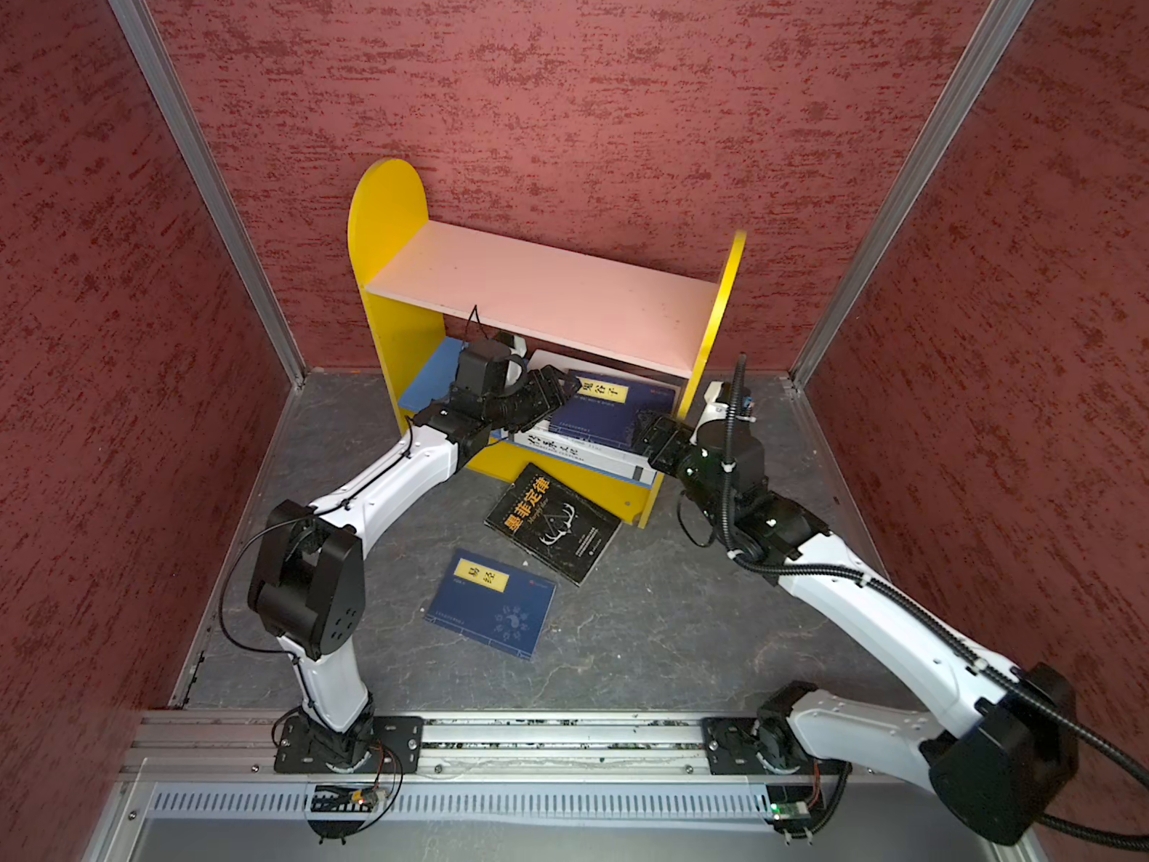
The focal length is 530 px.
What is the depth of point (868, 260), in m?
1.04
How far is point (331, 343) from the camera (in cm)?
122.7
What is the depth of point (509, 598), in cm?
89.1
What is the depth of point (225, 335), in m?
0.99
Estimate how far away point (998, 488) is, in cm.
75.6
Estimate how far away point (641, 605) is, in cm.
89.5
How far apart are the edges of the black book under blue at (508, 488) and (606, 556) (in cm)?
22.0
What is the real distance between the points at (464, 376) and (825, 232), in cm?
80.1
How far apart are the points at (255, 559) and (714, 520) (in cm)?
78.5
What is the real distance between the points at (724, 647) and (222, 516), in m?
0.92
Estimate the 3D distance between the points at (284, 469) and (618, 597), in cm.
70.1
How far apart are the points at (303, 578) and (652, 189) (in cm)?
83.6
